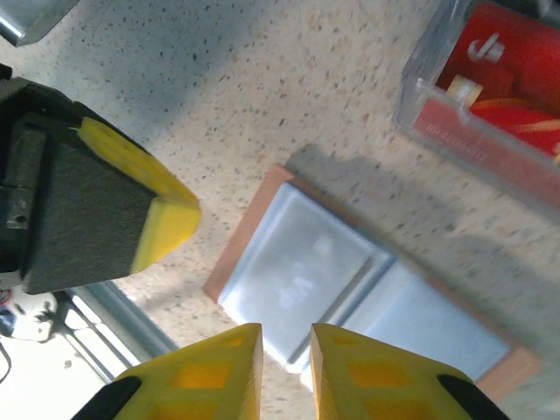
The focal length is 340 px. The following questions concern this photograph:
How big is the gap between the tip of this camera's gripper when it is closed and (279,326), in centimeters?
11.5

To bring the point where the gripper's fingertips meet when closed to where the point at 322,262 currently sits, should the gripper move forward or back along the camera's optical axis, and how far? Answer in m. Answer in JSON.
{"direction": "forward", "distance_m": 0.090}

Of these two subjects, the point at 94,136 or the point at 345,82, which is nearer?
the point at 94,136

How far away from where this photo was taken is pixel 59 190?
112mm

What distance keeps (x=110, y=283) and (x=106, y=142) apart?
0.190 meters

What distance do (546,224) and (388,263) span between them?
6.9 cm

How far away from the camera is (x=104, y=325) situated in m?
0.301

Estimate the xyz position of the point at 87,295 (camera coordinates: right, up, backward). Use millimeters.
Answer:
(-174, -74, -306)

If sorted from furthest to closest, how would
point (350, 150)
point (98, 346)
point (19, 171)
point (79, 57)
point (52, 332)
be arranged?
1. point (52, 332)
2. point (98, 346)
3. point (79, 57)
4. point (350, 150)
5. point (19, 171)

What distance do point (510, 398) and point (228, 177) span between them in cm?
19.0

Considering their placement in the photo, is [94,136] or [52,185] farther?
[94,136]

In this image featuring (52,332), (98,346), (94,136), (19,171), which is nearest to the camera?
(19,171)

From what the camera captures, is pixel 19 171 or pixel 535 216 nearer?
pixel 19 171

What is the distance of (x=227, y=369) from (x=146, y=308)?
22.9 cm

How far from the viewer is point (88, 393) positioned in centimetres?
33.0

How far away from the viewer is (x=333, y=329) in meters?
0.085

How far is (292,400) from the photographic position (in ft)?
0.730

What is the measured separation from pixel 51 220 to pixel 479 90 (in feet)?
0.521

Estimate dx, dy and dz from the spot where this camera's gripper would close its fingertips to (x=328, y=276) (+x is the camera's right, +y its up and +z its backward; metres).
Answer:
(0.024, 0.001, -0.090)

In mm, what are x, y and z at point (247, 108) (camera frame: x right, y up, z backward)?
(-20, 62, -202)

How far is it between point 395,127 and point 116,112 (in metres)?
0.197

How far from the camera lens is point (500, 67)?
0.377ft

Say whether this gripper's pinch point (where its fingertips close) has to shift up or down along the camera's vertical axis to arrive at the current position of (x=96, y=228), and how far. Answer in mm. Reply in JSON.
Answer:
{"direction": "up", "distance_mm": 29}

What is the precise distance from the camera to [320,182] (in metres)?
0.189

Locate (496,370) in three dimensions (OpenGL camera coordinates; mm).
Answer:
(99, -72, -155)

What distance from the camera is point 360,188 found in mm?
180

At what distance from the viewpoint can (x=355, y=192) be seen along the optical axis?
7.15 inches
